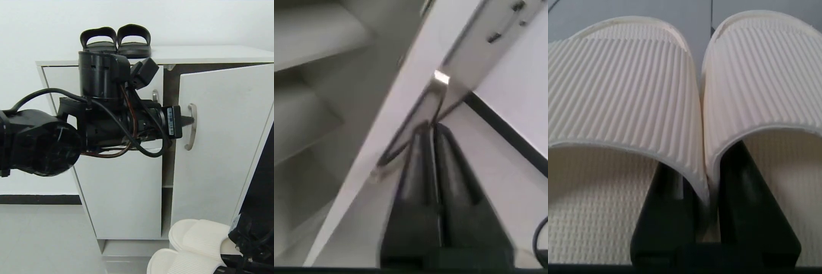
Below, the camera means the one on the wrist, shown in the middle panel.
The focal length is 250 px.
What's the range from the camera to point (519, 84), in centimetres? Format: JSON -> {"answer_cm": 93.6}
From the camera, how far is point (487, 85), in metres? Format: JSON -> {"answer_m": 0.998}
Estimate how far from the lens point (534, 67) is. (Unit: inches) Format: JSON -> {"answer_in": 34.4}
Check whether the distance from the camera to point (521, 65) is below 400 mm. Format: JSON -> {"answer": false}
